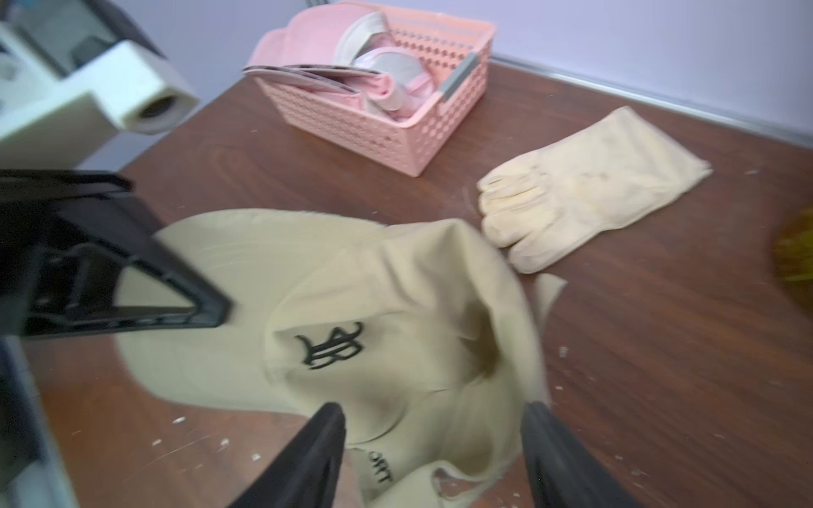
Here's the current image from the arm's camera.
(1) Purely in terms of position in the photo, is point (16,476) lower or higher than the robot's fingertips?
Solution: Point (16,476) is lower in the photo.
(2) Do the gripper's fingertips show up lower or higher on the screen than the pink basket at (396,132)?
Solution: The gripper's fingertips are lower in the image.
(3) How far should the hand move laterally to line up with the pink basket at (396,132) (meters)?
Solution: I'd say 0.029 meters left.
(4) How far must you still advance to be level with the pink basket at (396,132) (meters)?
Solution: Estimated 0.286 meters.
